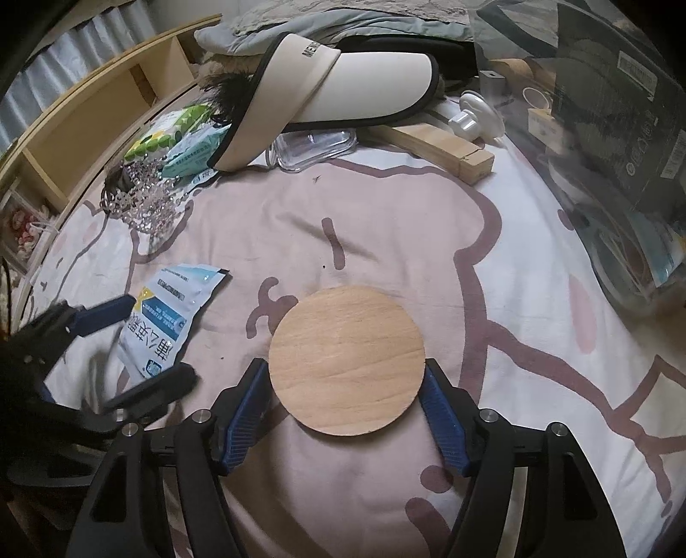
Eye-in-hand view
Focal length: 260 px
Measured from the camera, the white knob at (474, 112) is 17.4cm away.
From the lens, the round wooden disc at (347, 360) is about 10.5cm away.
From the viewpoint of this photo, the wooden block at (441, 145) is 17.1cm away.
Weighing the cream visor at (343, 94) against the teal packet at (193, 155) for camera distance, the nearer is the cream visor.
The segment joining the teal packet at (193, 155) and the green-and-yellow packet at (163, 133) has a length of 16.8cm.
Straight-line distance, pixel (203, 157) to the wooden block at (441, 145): 23.9cm.
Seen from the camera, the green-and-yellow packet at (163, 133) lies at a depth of 28.5cm.
